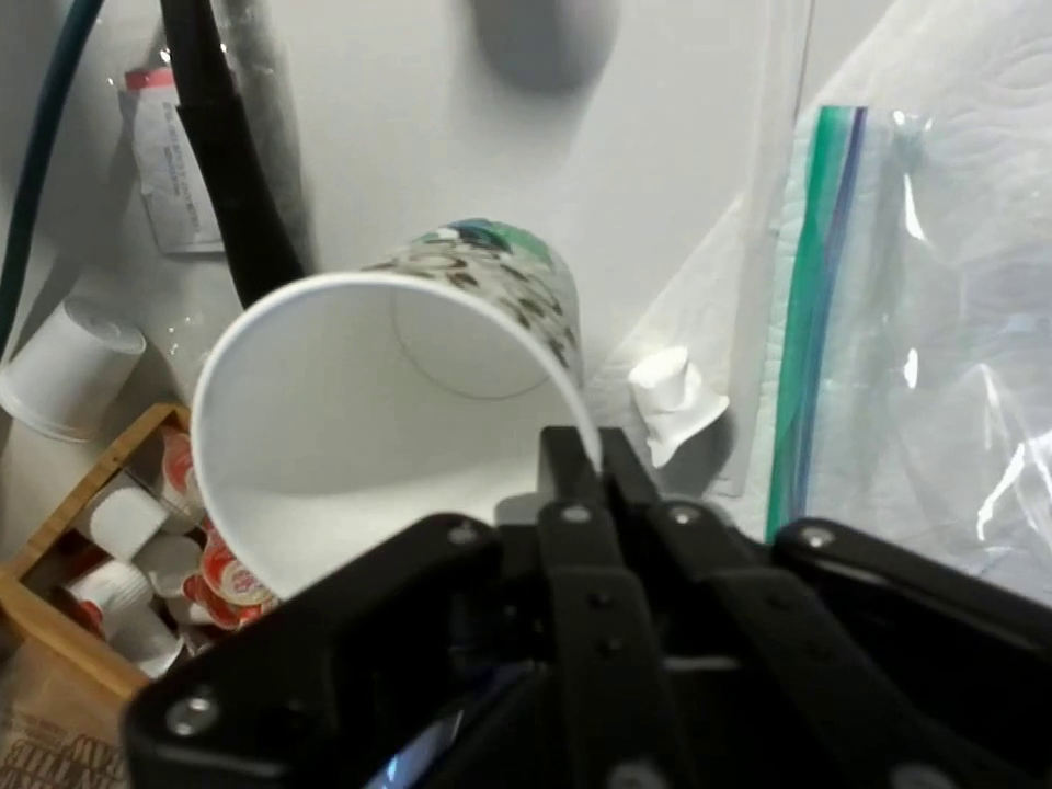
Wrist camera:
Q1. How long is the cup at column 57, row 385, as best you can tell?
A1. 0.056 m

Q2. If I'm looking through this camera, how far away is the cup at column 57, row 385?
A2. 0.322 m

